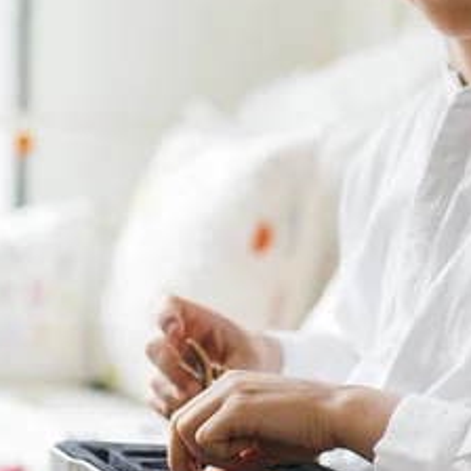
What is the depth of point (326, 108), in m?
1.856
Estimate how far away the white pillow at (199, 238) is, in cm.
167.4
